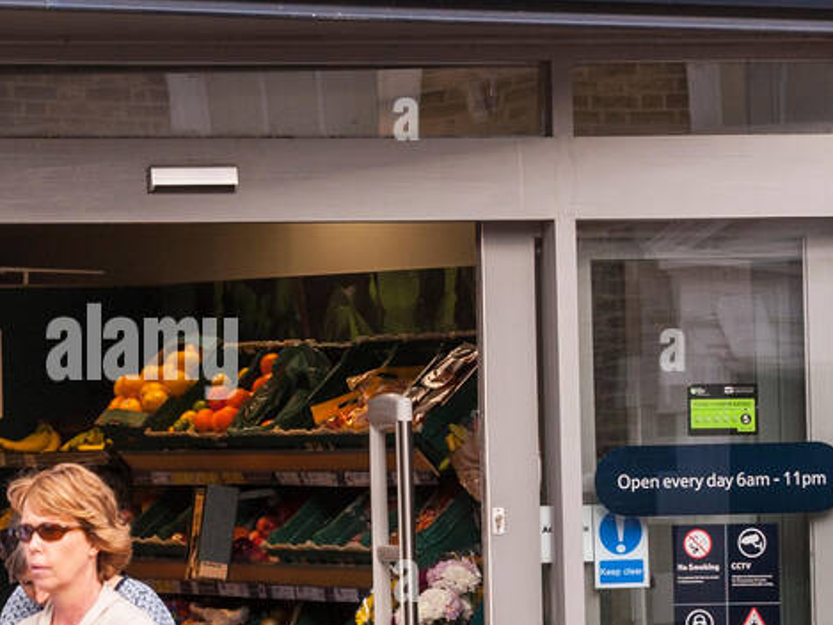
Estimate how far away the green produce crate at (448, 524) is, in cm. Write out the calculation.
Opposite edges: (464, 491), (421, 571)
Physical span: about 33.2 cm
Span in pixels = sqrt((464 - 421)^2 + (571 - 491)^2) = 91 px
Focal length: about 2900 px
Depth = focal length * physical span / span in pixels = 2900 * 33.2 / 91 = 1058.0 cm
